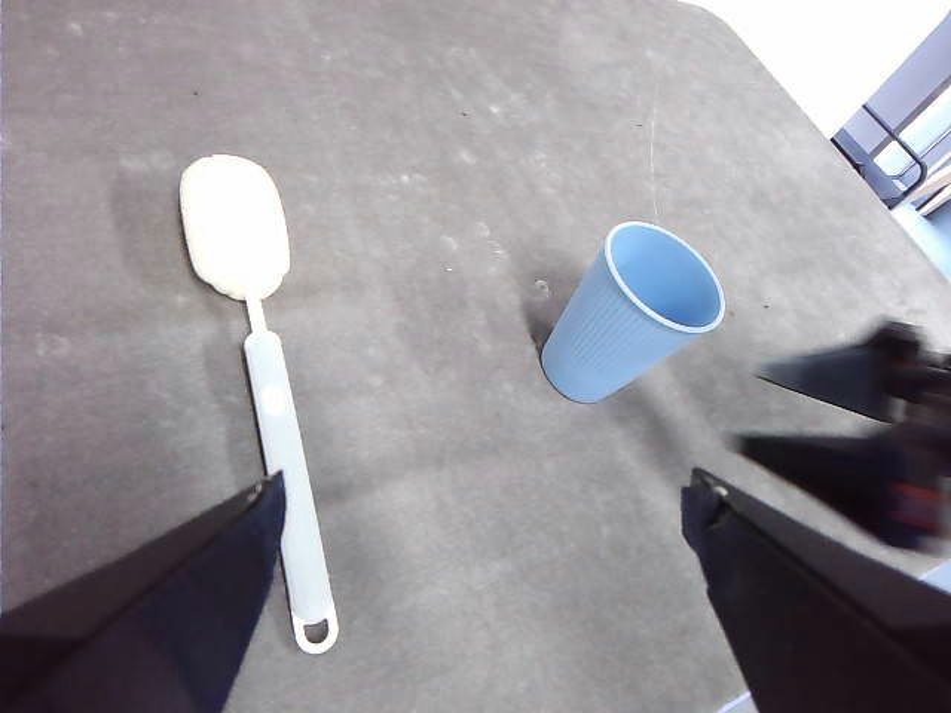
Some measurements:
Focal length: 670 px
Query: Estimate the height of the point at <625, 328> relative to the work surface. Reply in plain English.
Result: Its height is 8.6 centimeters.
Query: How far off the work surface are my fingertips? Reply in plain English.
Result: I'd estimate 21.6 centimeters.
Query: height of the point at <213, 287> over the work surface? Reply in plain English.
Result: Its height is 0.0 centimeters.
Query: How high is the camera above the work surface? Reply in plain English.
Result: It's 32.8 centimeters up.
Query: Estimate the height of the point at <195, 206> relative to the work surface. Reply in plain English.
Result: It's 3.9 centimeters up.
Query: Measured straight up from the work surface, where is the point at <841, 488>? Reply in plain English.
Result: It's 14.0 centimeters up.
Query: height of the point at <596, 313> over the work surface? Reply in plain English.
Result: It's 7.7 centimeters up.
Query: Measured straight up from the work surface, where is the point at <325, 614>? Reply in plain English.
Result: It's 0.0 centimeters up.
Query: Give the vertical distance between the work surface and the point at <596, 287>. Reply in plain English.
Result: Its height is 8.8 centimeters.
